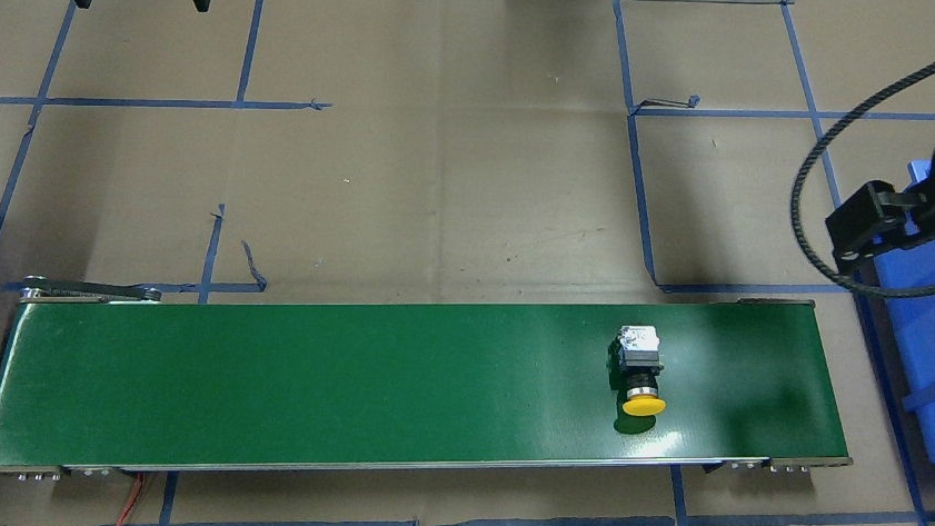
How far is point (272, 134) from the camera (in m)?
0.945
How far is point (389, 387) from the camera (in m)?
0.736
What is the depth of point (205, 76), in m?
0.985
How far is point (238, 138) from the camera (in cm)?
93.7
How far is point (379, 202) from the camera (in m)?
0.903
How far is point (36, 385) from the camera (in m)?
0.716
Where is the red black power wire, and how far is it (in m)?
(130, 507), 0.726 m
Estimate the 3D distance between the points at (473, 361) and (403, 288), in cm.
14.2
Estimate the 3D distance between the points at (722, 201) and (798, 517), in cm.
34.9
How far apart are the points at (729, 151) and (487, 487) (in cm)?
49.2
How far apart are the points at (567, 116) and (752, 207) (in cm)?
25.0
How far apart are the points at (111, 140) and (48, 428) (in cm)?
36.3
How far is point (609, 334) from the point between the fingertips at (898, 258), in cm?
28.4
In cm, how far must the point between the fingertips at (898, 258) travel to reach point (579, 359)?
30.6
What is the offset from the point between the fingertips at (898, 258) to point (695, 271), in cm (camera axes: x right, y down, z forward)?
-7.7, 4.8, 29.6
